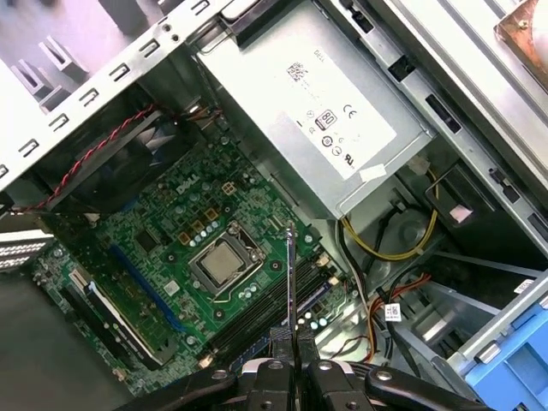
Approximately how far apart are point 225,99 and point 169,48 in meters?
0.054

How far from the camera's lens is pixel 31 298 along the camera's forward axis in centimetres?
32.5

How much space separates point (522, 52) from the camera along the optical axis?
1.239 ft

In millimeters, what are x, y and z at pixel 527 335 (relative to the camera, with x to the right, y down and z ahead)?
(146, 72, 192)

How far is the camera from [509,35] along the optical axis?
14.80 inches

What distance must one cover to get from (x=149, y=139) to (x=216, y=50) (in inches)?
3.21

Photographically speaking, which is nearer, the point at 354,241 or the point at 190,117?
the point at 190,117

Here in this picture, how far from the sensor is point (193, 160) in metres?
0.346

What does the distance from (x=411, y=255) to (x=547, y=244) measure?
0.118 m

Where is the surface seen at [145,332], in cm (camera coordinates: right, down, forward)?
(-10.4, 10.2, 27.9)

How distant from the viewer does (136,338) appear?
0.884 ft

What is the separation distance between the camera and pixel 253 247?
0.341m

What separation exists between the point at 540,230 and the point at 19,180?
1.016ft

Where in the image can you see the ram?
[291, 274]

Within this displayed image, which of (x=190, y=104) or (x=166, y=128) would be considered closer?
(x=166, y=128)

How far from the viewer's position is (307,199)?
0.264 m

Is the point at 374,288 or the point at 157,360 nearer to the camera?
the point at 157,360

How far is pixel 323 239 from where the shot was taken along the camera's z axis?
0.355m
